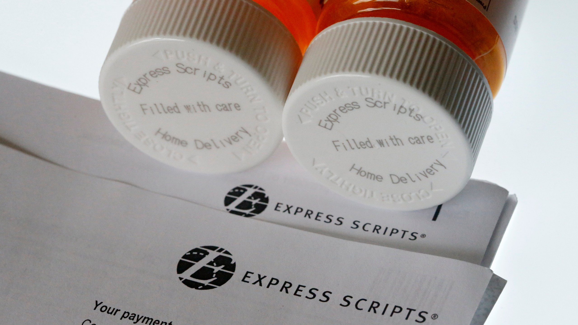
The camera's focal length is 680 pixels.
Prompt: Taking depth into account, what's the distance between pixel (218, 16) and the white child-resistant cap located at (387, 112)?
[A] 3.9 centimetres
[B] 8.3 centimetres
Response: [A] 3.9 centimetres

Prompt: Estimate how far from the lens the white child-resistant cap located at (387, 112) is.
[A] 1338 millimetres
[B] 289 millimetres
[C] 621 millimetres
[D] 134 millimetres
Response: [D] 134 millimetres

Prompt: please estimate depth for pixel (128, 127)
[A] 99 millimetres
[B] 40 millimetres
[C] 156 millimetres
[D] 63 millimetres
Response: [C] 156 millimetres

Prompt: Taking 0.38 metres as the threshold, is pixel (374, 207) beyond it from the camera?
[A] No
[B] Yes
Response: [A] No

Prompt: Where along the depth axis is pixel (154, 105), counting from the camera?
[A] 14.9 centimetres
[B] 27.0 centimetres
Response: [A] 14.9 centimetres

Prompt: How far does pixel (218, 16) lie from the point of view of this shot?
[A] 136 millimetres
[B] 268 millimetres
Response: [A] 136 millimetres

